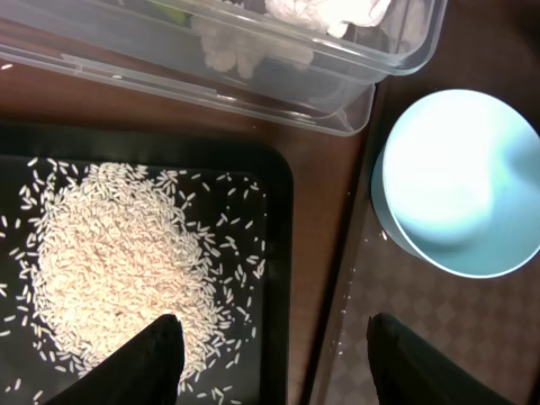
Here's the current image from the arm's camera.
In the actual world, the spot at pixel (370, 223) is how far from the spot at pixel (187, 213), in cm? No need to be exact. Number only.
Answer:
13
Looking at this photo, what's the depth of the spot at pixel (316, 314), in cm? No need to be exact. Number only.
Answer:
25
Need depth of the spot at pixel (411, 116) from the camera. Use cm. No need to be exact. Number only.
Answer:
24
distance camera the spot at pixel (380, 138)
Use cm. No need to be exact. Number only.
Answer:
27
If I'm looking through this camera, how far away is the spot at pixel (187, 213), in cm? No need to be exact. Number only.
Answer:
24
